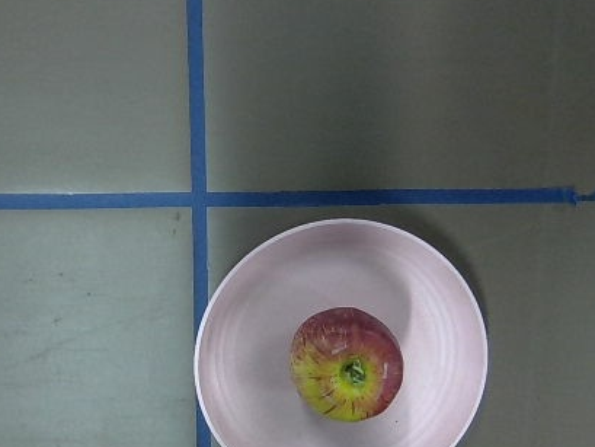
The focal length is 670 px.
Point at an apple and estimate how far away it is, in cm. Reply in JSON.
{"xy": [345, 357], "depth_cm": 40.9}
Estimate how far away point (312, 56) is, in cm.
44.5
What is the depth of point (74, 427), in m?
0.490
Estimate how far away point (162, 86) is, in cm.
44.7
